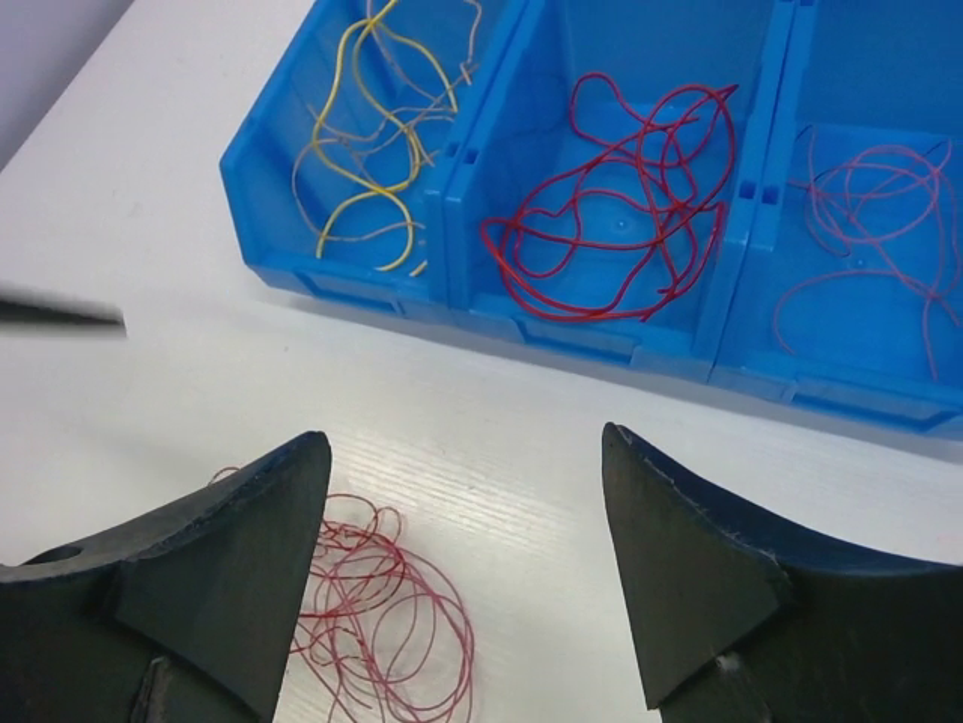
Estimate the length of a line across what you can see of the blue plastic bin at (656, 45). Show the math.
Actual span ≈ 15.1 cm
Edge pixels: (470, 138), (757, 193)
Apparent span = sqrt((757 - 470)^2 + (193 - 138)^2) = 292 px
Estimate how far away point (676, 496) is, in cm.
9.6
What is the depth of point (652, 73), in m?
0.419
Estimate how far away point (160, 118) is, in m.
0.557
